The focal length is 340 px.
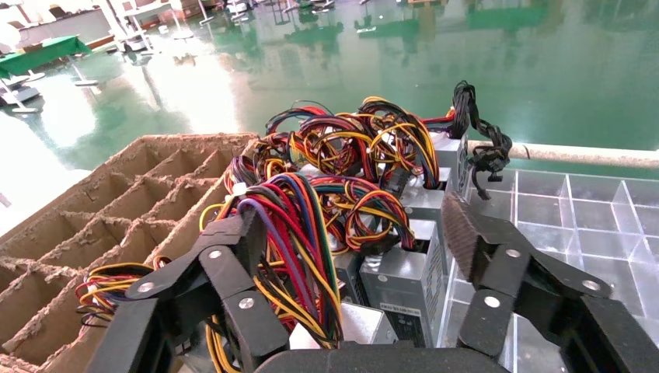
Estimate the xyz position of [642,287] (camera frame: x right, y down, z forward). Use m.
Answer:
(0.364, 0.113, 0.394)

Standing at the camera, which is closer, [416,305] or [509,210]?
[416,305]

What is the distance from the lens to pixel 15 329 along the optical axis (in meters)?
0.365

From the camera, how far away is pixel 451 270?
1.397ft

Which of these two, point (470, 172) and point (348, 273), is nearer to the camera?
point (348, 273)

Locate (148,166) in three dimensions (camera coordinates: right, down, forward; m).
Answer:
(-0.315, -0.041, 0.578)

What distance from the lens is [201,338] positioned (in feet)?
0.952

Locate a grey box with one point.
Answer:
(353, 326)

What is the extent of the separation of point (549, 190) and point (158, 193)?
60.0cm

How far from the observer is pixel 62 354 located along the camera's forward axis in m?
0.271

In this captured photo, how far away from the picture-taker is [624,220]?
460 mm

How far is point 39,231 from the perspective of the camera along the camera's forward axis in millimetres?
446

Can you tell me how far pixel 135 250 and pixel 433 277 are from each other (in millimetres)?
348

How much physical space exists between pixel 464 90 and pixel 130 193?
1.695ft

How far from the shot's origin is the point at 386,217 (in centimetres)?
30.0

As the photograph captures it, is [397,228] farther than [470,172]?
No

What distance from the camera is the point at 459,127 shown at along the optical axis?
1.512 ft

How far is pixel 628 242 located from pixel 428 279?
0.312m
